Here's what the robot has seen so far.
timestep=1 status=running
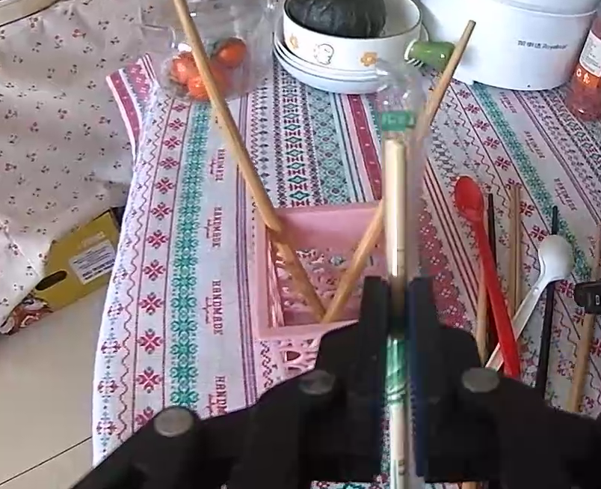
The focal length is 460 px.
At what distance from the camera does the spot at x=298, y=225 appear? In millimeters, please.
244
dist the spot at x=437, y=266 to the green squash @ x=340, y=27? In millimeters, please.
243
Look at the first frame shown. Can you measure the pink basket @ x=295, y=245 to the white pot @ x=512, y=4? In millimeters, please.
331
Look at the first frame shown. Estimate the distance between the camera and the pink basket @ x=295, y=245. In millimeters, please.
250
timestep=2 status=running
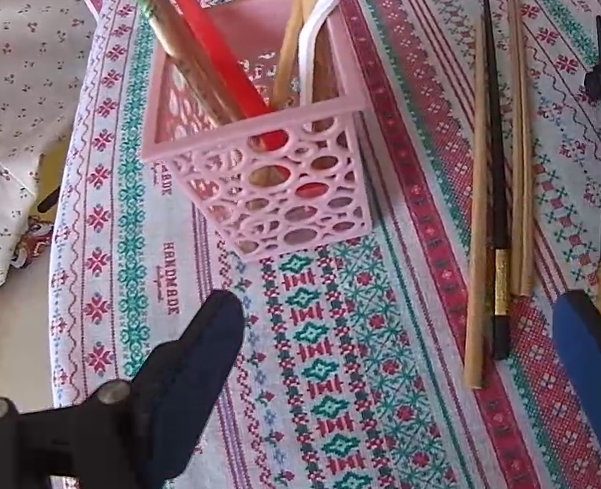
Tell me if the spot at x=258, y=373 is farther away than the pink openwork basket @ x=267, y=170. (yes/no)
Yes
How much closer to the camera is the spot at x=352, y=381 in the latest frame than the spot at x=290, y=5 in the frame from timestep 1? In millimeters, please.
229
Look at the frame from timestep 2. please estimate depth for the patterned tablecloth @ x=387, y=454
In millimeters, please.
180
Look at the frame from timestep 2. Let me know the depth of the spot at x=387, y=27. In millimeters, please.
277
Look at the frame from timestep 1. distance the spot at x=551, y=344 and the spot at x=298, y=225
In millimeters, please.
195
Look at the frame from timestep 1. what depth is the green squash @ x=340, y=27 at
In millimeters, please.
404
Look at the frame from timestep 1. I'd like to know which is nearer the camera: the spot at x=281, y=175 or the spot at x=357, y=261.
spot at x=357, y=261
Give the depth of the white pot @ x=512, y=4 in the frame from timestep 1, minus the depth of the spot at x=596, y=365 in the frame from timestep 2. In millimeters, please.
289
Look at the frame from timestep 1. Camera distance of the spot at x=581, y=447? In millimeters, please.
63
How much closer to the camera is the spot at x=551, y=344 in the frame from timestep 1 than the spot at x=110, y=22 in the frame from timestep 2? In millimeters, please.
56
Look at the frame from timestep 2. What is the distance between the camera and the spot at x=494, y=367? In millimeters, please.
184
